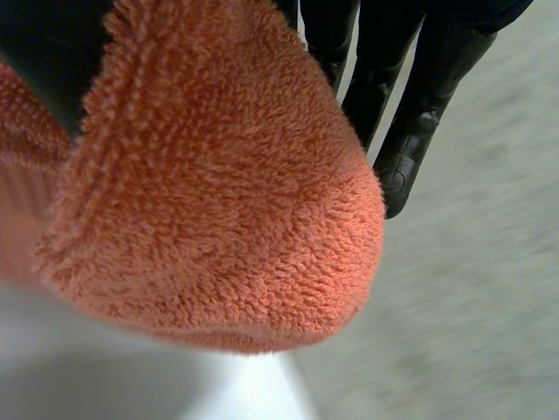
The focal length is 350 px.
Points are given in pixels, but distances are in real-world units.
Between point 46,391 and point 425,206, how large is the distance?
0.459m

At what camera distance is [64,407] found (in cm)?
19.4

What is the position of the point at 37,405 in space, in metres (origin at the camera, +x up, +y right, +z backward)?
(-0.107, -0.128, -0.184)

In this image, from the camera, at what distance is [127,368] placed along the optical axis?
9.35 inches

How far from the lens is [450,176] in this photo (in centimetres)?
47.8

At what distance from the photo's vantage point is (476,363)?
1.397ft

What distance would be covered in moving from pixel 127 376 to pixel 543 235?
483mm

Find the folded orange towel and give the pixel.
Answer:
[217,200]

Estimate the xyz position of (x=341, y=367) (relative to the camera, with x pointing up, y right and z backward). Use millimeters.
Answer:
(-226, 91, -482)

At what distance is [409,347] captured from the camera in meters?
0.456

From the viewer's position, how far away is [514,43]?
48.1 centimetres

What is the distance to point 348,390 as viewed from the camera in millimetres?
472

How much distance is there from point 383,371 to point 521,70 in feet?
1.489

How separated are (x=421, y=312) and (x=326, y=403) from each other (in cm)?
18.4

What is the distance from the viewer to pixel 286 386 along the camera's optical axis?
43.3 cm
